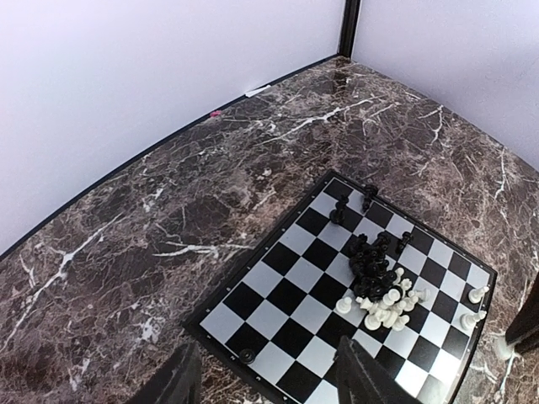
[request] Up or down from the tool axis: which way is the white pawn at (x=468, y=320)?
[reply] down
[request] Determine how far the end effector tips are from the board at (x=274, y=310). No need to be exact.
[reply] 195 mm
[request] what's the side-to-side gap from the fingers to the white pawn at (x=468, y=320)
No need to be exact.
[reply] right: 229 mm
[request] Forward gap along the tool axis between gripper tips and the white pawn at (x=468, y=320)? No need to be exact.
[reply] 114 mm
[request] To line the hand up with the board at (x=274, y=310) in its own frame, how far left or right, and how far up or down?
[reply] right: 8 mm / down: 126 mm
